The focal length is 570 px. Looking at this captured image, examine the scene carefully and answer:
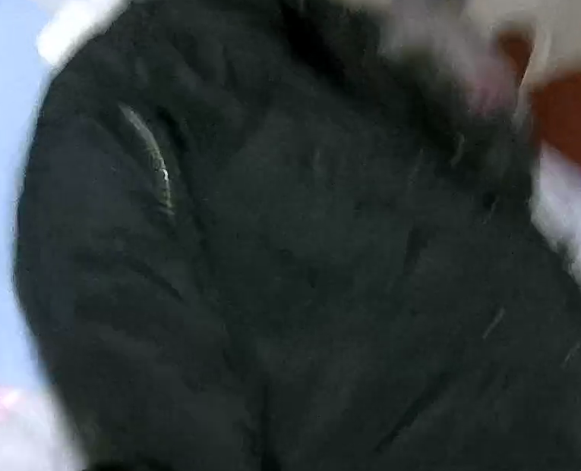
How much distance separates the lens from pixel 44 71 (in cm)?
26.2

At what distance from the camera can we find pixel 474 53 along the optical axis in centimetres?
176.3

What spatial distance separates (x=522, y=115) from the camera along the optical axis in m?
1.764

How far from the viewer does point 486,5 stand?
2.146m
